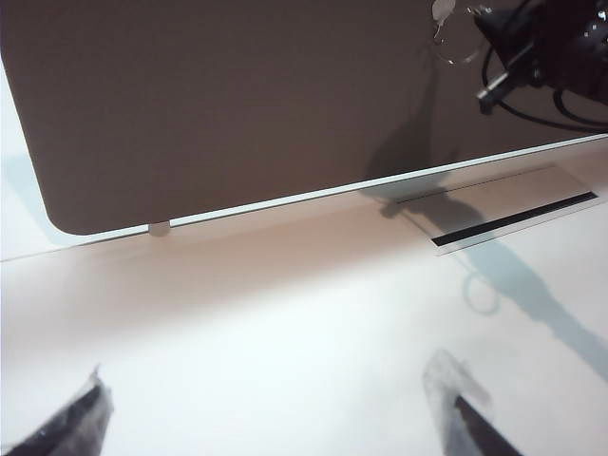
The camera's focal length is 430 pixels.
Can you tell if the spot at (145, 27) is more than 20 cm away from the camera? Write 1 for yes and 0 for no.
1
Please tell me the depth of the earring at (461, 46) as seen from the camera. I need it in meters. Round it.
0.51
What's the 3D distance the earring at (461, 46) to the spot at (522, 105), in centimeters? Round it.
21
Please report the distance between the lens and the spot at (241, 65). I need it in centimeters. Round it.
39
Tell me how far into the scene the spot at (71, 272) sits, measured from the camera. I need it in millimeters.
433
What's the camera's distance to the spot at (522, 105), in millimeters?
656
